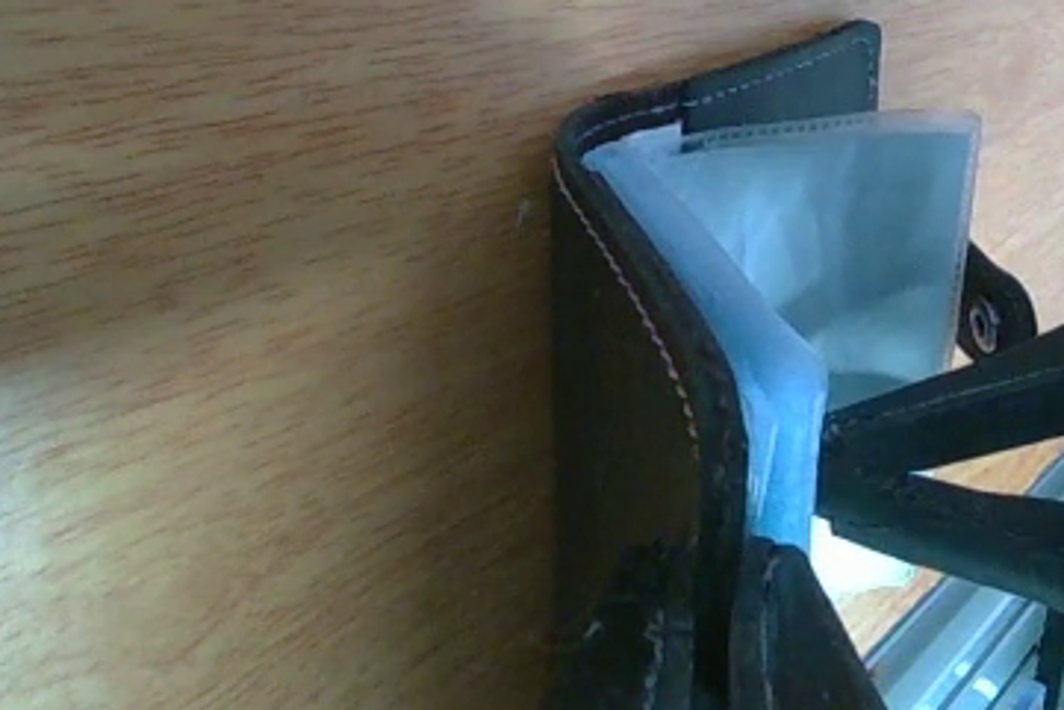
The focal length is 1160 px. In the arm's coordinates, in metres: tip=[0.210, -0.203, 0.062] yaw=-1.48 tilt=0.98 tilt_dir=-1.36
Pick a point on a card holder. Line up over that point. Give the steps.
Card holder: pixel (644, 313)
Going straight down, the gripper lands at: (294, 411)
Gap right in the image ≈ 0.014 m
Gap up in the image ≈ 0.016 m
Image right, in the arm's axes = (cos(yaw), sin(yaw)) = (cos(-1.48), sin(-1.48)) = (0.091, -0.996)
Image up, in the arm's axes = (-sin(yaw), cos(yaw)) = (0.996, 0.091)
Move = gap right · image right + gap up · image up = 0.014 · (0.091, -0.996) + 0.016 · (0.996, 0.091) = (0.017, -0.012) m
New position = tip + move = (0.210, -0.203) + (0.017, -0.012) = (0.227, -0.215) m
Length of the move = √(0.017² + (-0.012)²) = 0.021 m
Lined up to begin with (within 0.02 m)? 0.021 ≥ 0.02, so no
